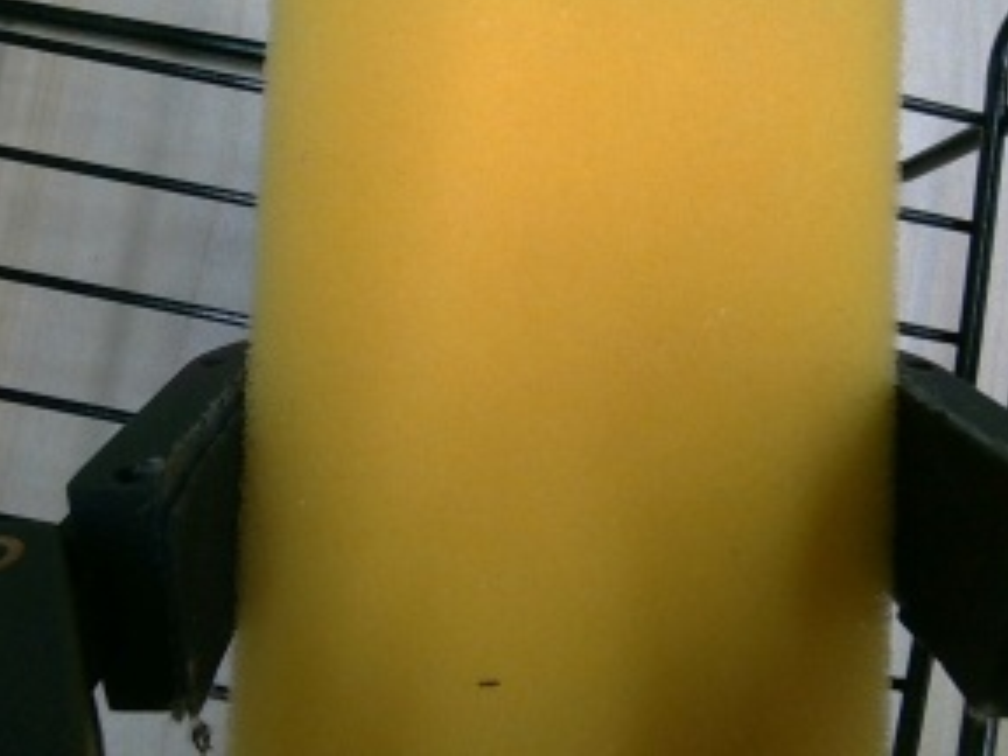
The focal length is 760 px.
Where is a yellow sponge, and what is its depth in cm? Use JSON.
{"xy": [565, 544], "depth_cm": 7.1}
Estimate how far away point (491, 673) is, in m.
0.07
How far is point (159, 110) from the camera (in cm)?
14.5
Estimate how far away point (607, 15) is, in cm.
7.0
